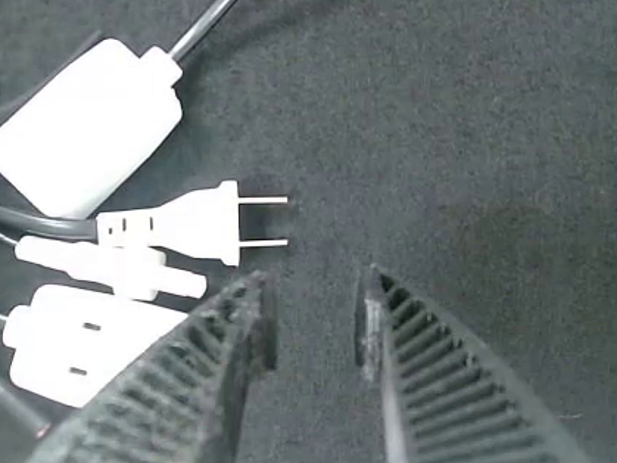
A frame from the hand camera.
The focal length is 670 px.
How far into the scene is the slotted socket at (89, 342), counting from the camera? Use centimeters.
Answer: That's 18 cm.
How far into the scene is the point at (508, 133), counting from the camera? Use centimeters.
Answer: That's 20 cm.
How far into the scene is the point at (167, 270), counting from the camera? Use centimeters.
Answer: That's 18 cm.
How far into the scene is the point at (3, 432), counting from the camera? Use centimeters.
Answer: That's 19 cm.
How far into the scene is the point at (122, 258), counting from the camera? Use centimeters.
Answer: That's 18 cm.
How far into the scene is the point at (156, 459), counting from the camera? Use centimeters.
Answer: That's 9 cm.
